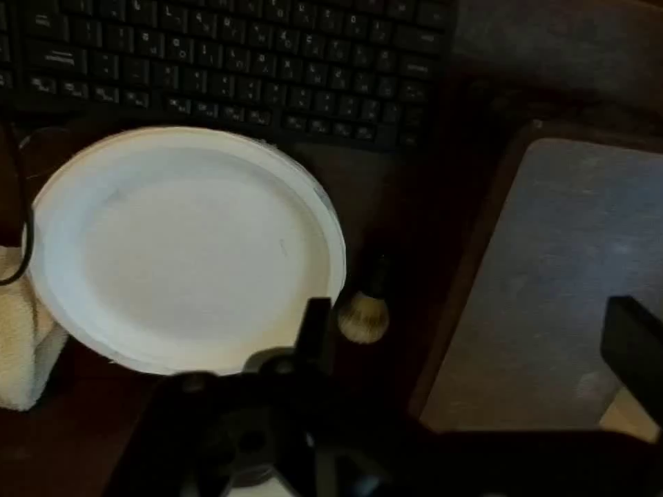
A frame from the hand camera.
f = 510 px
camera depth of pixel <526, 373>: 19.0 inches
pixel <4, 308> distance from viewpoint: 17.2 inches
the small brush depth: 18.7 inches
